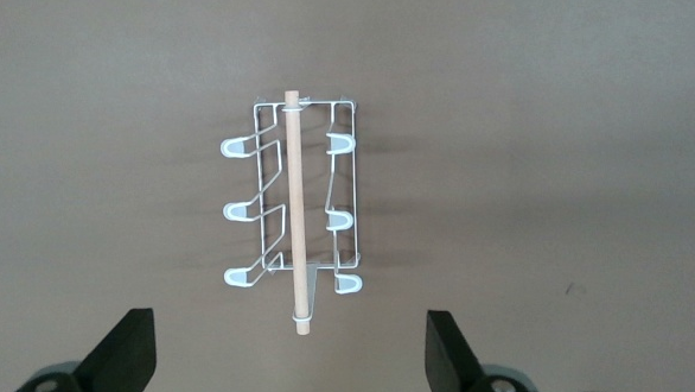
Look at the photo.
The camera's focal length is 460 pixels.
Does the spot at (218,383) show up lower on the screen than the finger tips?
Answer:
Yes.
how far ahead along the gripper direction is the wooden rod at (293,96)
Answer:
11.2in.
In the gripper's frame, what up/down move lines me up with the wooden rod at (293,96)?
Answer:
Up 4.0in.
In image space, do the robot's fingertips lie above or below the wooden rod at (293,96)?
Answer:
Below.
